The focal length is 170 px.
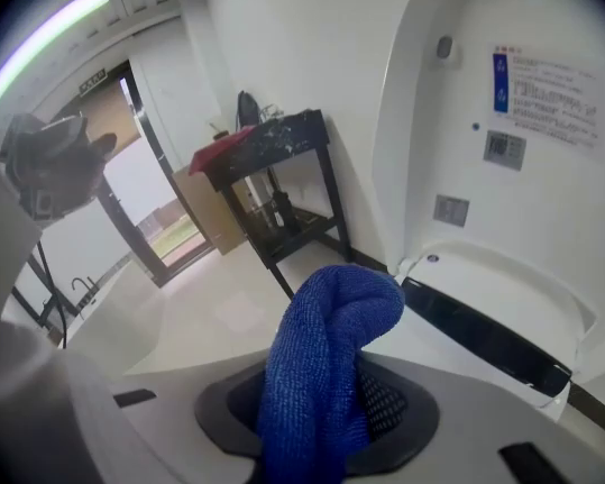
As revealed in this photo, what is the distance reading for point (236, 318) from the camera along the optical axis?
3.673 feet

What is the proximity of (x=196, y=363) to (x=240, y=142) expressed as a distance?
51.08 inches

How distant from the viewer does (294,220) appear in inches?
38.81

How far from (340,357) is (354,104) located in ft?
2.38

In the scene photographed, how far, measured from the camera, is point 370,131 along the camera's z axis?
20.47 inches

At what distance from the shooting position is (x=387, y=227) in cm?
26.5

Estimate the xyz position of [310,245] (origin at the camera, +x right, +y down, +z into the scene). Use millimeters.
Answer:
(68, 29, 1487)

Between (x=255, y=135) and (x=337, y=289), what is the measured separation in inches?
25.96

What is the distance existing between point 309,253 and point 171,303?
5.433ft

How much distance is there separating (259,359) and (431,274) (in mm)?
284

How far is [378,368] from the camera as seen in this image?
2.48 inches

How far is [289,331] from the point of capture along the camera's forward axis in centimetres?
7.5

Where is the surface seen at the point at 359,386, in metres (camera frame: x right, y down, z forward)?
(0.029, 0.076, 0.068)

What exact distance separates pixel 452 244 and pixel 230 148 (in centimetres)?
67.9

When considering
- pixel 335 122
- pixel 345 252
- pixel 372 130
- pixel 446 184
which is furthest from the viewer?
pixel 345 252

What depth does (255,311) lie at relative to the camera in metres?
1.10

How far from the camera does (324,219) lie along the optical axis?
0.91 metres

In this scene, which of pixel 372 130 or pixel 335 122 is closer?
pixel 372 130

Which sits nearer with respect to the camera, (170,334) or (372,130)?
(372,130)

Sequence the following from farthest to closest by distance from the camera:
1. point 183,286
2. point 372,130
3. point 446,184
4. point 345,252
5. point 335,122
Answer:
1. point 183,286
2. point 345,252
3. point 335,122
4. point 372,130
5. point 446,184

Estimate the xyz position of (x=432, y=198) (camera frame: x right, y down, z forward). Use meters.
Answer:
(0.199, -0.072, 0.217)

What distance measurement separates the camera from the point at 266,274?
1402 millimetres

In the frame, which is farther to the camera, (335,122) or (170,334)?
(170,334)
